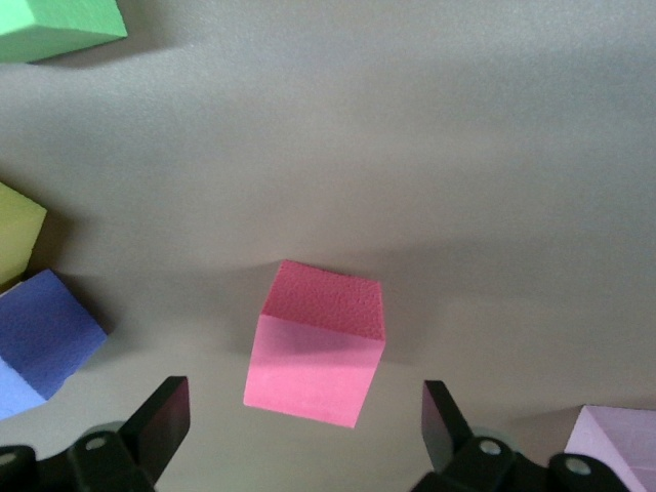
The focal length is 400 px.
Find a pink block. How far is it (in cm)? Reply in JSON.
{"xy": [320, 335], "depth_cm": 18.7}
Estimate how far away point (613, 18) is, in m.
0.176
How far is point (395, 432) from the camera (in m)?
0.291
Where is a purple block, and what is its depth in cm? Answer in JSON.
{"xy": [51, 335], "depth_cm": 23.2}
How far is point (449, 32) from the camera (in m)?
0.182
